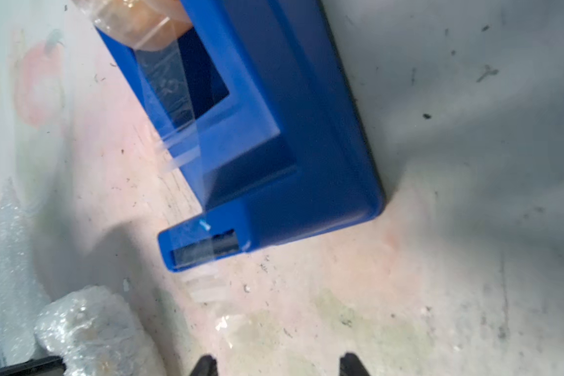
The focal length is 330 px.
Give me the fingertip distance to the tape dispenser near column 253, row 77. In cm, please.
7.7
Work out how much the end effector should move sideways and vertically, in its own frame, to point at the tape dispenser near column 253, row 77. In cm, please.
left by 0.5 and up by 6.9
